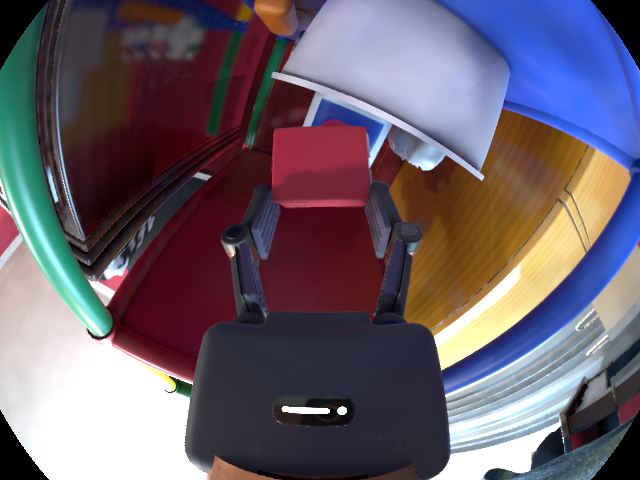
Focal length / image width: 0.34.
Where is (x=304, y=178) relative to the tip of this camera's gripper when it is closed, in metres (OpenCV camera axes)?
(-0.010, -0.016, -0.008)

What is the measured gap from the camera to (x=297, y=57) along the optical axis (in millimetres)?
96

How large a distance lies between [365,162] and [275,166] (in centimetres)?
5.5

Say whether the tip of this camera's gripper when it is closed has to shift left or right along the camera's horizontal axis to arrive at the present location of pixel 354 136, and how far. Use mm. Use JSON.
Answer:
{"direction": "right", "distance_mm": 20}

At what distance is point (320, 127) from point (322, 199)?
47 millimetres

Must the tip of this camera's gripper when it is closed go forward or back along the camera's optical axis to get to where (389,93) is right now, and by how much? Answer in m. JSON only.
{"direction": "back", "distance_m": 0.034}

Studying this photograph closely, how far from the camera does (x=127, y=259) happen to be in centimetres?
22.1

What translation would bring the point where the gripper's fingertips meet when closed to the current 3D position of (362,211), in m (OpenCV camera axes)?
(0.093, -0.042, 0.337)

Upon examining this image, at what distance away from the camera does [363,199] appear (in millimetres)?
126

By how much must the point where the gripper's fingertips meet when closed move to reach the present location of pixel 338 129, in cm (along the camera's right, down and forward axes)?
(1.1, -4.9, -1.0)

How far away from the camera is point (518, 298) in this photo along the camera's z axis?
267mm

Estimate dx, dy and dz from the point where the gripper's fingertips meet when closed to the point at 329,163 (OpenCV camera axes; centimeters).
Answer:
(0.5, -2.5, -0.9)

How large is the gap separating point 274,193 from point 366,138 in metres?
0.067

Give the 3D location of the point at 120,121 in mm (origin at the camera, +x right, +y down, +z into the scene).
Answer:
(-206, -123, 133)

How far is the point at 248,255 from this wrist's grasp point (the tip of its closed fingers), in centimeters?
5.9

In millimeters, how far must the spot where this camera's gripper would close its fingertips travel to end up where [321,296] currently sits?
154

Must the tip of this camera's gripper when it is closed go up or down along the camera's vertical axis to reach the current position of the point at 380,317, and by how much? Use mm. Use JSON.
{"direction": "down", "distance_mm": 47}

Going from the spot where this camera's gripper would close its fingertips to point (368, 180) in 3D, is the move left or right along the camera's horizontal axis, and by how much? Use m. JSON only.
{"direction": "right", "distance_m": 0.028}

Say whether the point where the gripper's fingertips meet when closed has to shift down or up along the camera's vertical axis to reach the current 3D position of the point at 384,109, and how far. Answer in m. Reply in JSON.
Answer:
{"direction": "up", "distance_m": 0.054}

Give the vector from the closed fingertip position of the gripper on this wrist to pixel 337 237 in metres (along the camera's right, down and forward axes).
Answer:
(0.028, 0.016, 0.229)
